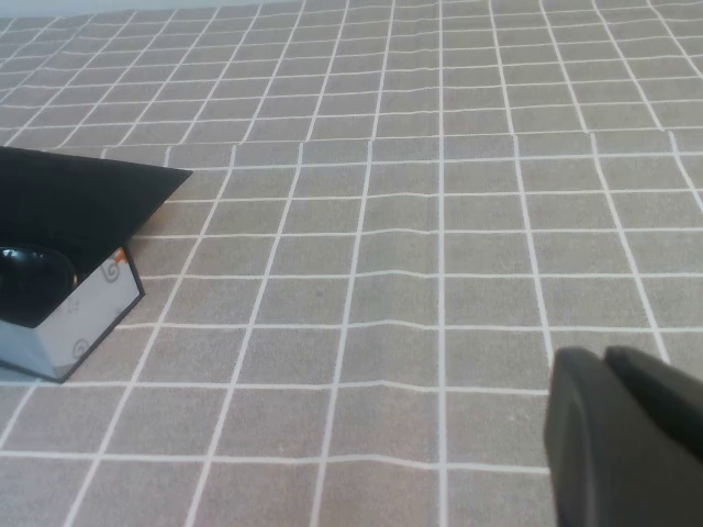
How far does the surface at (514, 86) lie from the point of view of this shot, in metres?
Around 0.528 metres.
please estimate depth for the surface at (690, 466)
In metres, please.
About 0.072 metres.
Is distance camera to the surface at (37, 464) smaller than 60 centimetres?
yes
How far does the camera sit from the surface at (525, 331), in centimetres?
Estimated at 31.5 centimetres.
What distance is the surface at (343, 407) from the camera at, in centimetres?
Around 28.8 centimetres.
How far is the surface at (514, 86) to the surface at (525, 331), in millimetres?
Just about 280 millimetres.
